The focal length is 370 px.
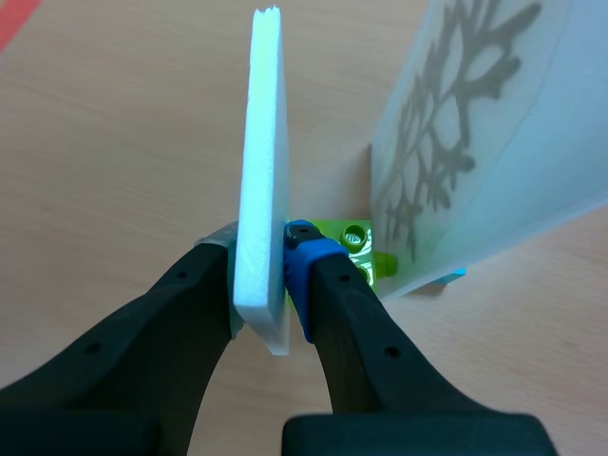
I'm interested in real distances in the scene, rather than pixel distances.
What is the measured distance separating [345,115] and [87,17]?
180 millimetres

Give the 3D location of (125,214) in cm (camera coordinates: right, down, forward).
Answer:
(-9.8, -0.6, 19.6)

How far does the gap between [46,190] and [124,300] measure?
78 mm

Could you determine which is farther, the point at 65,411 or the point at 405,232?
the point at 405,232

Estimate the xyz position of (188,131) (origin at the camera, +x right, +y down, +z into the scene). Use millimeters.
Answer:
(-70, -54, 213)

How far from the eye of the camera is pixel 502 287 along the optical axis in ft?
0.61

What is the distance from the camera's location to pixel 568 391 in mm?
173

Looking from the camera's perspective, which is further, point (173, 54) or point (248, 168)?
point (173, 54)

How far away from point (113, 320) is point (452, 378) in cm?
15.4

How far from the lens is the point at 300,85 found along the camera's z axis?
0.743 ft

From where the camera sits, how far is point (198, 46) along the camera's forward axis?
234 mm

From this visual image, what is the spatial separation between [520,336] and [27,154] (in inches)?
10.86

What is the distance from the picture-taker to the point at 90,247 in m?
0.19

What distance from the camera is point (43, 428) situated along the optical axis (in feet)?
0.14

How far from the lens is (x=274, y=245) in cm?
9.1

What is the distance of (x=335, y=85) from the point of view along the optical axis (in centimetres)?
22.9

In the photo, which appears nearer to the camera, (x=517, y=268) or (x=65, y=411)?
(x=65, y=411)

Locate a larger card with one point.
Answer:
[475, 142]

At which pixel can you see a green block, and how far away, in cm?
(360, 249), 16.1 cm

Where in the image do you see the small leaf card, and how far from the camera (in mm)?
[267, 142], 88 mm
